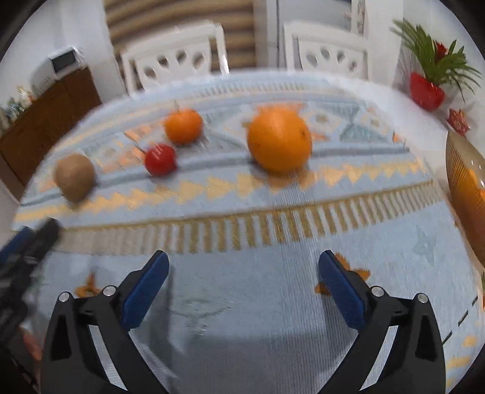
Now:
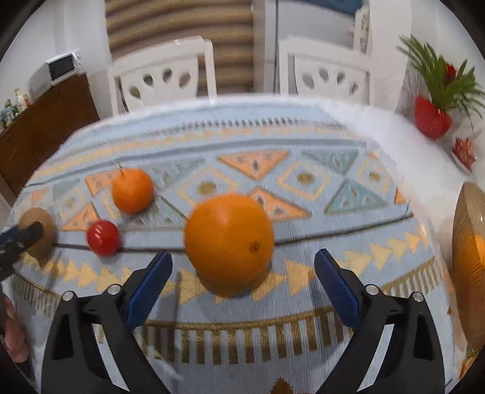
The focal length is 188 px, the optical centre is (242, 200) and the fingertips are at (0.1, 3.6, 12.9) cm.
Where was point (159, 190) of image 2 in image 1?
[206, 129]
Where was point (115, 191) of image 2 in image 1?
[170, 127]
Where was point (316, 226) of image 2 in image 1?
[335, 147]
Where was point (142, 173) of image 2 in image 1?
[194, 112]
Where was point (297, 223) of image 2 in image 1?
[321, 144]
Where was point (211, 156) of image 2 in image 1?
[245, 106]
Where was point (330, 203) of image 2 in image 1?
[343, 135]
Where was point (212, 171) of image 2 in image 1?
[249, 115]
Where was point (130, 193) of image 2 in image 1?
[186, 126]
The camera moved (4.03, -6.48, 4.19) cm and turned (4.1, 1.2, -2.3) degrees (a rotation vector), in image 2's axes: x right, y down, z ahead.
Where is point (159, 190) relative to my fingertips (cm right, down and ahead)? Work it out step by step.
Match in image 1: (206, 129)
Lens distortion: too large to triangulate
Depth by eye ~ 18.3 cm
Right of the camera ~ -8.7 cm
Down from the camera ~ -1.1 cm
Offset = (right, down, depth) - fingertips = (-8.7, -1.1, 18.3) - (0.1, 3.6, 12.9) = (-8.8, -4.7, 5.4) cm
Between the fingers? no
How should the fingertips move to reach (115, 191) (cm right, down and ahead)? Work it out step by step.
Match in image 1: (170, 127)
Lens distortion: too large to triangulate
Depth by eye ~ 14.7 cm
Right of the camera ~ -11.9 cm
Down from the camera ~ -0.8 cm
Offset = (right, down, depth) - fingertips = (-11.9, -0.8, 14.7) - (0.1, 3.6, 12.9) = (-12.0, -4.4, 1.8) cm
Between the fingers? no
